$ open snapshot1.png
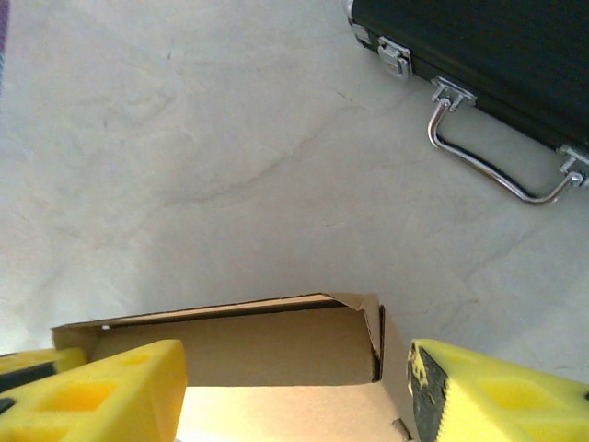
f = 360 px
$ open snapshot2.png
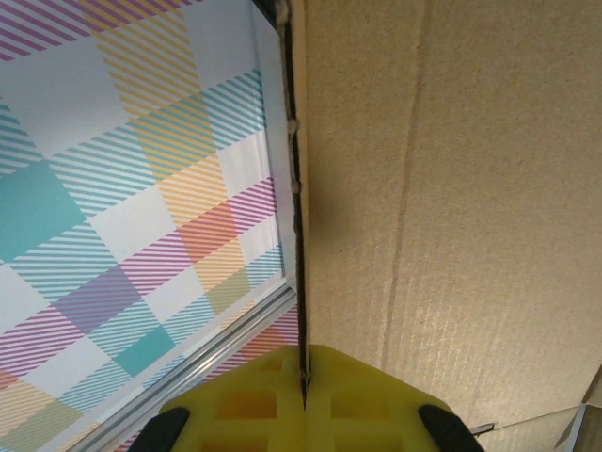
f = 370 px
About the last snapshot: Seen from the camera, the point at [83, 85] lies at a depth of 33.6 centimeters.
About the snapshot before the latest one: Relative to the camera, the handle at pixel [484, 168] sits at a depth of 26.0 centimeters.
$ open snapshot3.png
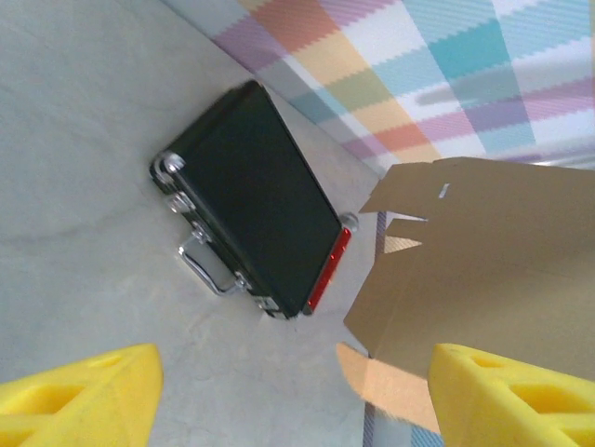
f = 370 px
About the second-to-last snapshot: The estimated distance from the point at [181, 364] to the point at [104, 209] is 42.2 centimeters.
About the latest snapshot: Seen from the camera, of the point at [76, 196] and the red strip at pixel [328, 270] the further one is the red strip at pixel [328, 270].
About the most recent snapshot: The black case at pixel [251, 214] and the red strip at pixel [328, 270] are 23.6 centimeters apart.
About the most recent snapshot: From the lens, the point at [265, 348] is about 56.9 centimeters away.
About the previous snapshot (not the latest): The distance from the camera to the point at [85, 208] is 40.7 centimeters.
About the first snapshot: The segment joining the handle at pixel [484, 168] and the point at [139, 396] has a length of 26.5 centimeters.
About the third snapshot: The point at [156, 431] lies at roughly 42.1 centimeters from the camera.
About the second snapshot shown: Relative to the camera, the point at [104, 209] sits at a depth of 42.3 centimeters.
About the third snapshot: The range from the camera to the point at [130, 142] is 42.6 centimeters.
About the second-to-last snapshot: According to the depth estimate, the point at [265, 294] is 79.8 centimeters from the camera.
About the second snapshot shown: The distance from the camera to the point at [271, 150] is 53.5 centimeters.
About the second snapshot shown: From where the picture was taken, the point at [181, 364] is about 72.8 centimeters away.
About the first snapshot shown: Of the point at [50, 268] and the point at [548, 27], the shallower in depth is the point at [548, 27].
